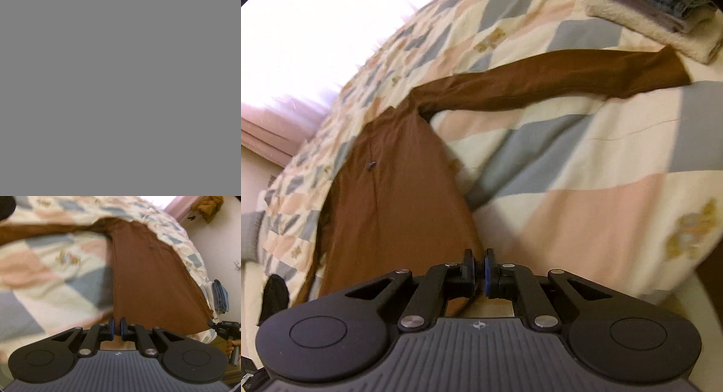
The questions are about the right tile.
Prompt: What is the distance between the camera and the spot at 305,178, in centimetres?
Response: roughly 84.0 centimetres

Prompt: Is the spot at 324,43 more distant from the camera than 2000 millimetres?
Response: no

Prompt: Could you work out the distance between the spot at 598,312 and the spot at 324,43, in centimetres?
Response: roughly 199.7 centimetres

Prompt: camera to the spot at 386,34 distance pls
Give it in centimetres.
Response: roughly 123.9 centimetres

